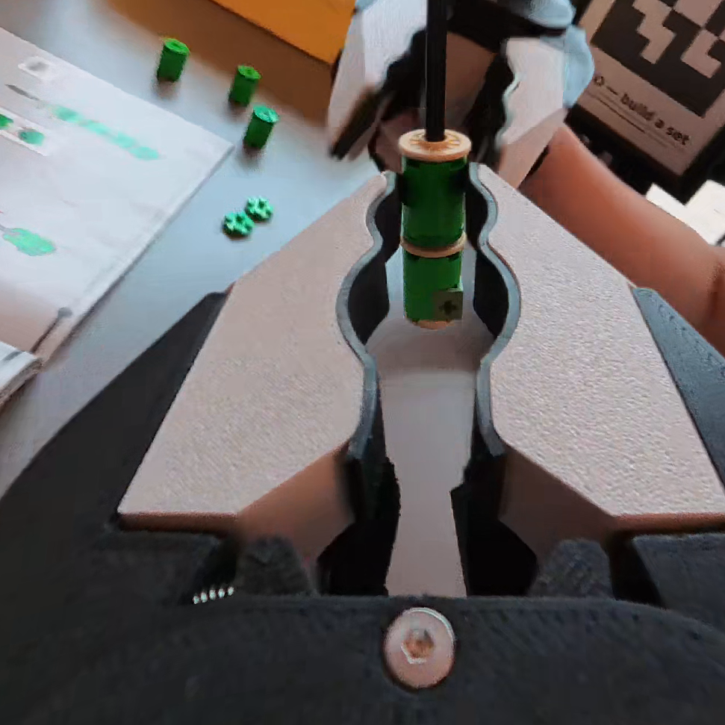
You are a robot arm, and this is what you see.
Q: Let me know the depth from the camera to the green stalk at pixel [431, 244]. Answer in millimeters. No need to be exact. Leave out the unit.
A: 144
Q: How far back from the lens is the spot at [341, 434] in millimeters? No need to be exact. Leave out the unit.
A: 77
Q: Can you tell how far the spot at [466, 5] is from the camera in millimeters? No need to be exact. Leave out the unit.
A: 216
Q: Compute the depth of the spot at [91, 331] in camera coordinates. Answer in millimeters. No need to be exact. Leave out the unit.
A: 262
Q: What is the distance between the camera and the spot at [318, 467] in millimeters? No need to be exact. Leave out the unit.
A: 74
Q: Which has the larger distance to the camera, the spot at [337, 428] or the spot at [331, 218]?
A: spot at [331, 218]
